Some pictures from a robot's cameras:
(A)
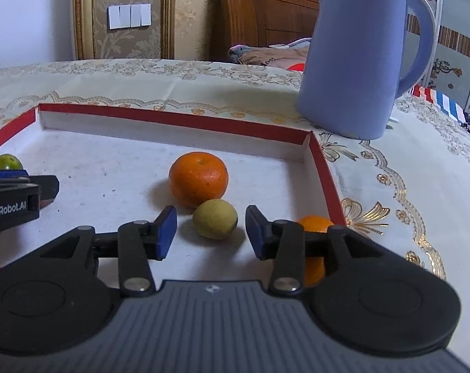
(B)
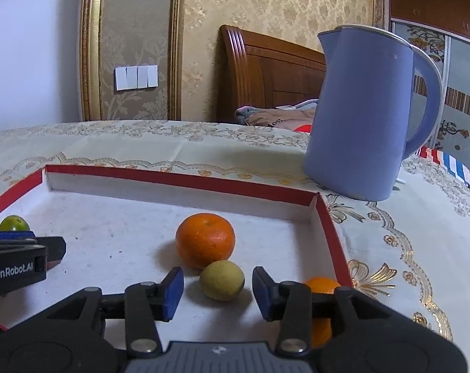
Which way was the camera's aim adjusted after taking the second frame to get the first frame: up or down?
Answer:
down
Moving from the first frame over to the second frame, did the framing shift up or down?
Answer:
up
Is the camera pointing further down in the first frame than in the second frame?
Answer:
yes
